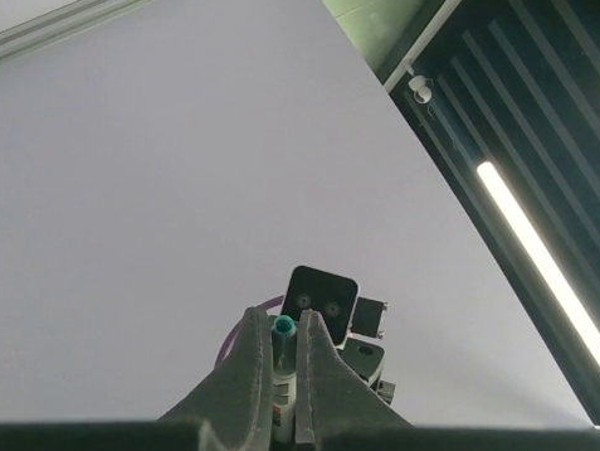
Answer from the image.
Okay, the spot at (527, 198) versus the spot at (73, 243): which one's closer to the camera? The spot at (73, 243)
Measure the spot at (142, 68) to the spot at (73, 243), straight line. 12.0 inches
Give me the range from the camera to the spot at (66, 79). 33.8 inches
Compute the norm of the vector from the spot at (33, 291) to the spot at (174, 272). 7.9 inches
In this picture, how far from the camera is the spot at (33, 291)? 30.5 inches
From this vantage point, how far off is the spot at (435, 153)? 112.1 inches
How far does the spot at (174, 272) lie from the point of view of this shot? 32.3 inches
